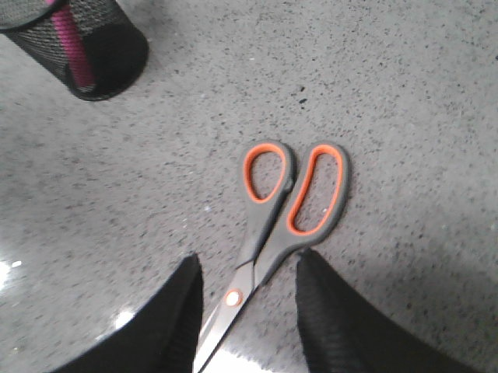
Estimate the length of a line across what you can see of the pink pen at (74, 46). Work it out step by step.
Physical size ≈ 1.4 cm
Opposite edges: (64, 50), (82, 44)
Size in pixels = √((82 - 64)² + (50 - 44)²) = 19 px
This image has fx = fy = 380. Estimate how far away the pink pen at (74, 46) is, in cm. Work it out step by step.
Distance from the camera = focal length · physical size / size in pixels = 380 · 1.4 / 19 = 28.0 cm
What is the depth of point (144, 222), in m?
0.283
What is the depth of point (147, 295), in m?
0.263
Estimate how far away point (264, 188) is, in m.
0.272
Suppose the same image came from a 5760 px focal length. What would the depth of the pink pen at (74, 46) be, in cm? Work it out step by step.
Distance from the camera = focal length · physical size / size in pixels = 5760 · 1.4 / 19 = 424.4 cm
